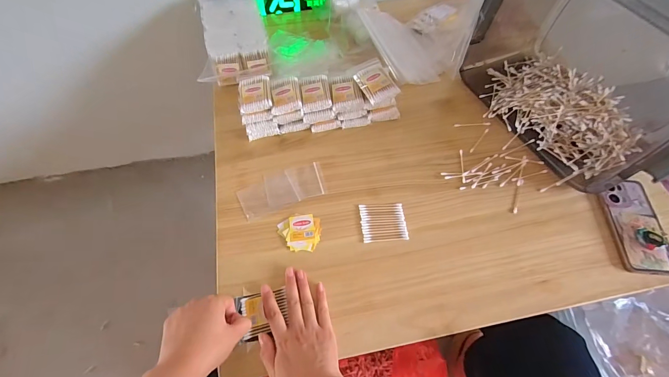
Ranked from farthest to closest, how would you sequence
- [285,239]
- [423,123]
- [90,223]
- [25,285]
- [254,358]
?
[90,223], [25,285], [423,123], [285,239], [254,358]

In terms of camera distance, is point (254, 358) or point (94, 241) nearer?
point (254, 358)

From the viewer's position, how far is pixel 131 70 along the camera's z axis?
1.420 metres

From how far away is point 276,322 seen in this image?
1.436ft

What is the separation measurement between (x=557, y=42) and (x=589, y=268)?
18.88 inches

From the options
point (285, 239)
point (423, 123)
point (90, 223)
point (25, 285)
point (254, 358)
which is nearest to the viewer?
point (254, 358)

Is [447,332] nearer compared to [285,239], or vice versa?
[447,332]

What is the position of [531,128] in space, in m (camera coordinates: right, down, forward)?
(0.373, -0.113, 0.607)

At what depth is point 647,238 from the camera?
1.631 ft

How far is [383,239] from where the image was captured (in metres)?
0.513

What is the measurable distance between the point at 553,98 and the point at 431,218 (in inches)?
12.41

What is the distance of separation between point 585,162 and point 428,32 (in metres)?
0.424

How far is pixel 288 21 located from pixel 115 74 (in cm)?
101.6

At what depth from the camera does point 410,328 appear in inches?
17.89

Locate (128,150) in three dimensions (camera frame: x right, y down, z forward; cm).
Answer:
(-99.0, -18.3, 154.2)

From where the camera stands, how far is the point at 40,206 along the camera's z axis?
3.526 feet

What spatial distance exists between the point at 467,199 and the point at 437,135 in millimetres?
142

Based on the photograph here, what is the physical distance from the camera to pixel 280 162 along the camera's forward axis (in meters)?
0.585

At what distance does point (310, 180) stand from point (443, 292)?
11.07 inches

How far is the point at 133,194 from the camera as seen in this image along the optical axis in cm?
113.0

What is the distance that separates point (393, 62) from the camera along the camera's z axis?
69.1 centimetres

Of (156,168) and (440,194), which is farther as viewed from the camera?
(156,168)

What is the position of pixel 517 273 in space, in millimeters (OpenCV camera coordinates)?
(280, 130, 490)
